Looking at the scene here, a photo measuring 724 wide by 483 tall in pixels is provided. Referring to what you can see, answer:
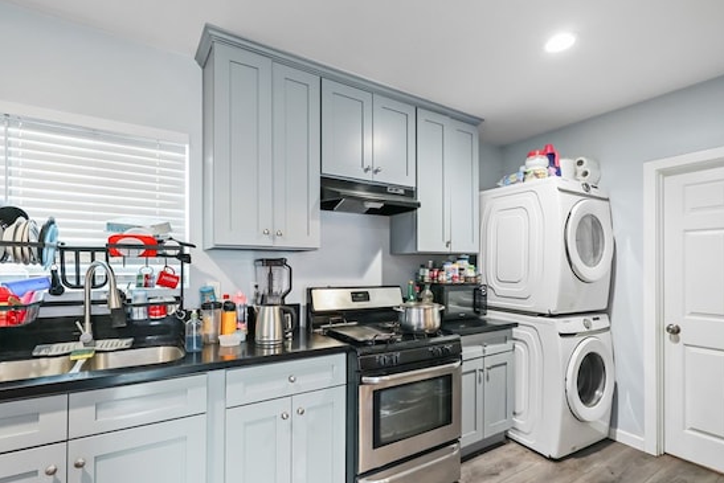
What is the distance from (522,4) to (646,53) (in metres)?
0.98

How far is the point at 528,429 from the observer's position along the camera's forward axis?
2559 mm

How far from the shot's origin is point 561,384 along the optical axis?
2387 mm

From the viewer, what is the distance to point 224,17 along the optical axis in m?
1.79

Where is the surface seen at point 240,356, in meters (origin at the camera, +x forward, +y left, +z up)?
(1.57, 0.56, -0.53)

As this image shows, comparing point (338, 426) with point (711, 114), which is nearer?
point (338, 426)

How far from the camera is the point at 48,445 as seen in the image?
1165 mm

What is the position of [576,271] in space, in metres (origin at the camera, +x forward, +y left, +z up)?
(2.54, -1.55, -0.23)

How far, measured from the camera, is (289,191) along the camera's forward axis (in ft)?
6.88

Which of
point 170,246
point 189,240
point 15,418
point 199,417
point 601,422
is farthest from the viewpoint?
point 601,422

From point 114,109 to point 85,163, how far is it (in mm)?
337

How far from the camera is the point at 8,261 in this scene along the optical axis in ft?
4.97

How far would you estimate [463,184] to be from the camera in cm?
291

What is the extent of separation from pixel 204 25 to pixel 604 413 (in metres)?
3.63

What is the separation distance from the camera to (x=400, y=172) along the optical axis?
2.57 meters

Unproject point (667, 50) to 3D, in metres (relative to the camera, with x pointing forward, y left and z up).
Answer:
(2.07, -1.74, 1.08)

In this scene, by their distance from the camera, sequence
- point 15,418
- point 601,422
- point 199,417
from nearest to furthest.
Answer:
point 15,418
point 199,417
point 601,422

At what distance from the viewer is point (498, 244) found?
2.90 meters

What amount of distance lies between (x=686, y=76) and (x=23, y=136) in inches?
153

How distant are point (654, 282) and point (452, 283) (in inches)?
56.4

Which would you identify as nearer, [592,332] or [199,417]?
[199,417]

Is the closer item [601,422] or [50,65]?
[50,65]

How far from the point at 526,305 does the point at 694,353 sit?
113cm
